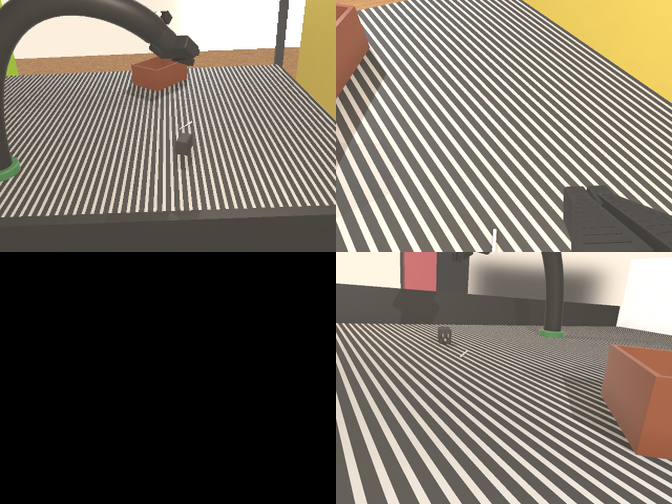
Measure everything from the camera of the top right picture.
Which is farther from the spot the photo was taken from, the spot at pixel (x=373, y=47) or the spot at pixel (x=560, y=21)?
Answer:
spot at pixel (x=560, y=21)
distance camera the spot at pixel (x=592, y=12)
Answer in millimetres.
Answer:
590
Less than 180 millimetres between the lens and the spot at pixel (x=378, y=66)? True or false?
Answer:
False
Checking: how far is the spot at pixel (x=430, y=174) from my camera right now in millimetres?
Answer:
314
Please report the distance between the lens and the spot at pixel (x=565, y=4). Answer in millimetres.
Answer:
638
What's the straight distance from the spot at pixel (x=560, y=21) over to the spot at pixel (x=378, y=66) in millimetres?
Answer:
493
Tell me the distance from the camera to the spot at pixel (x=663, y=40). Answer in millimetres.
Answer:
497
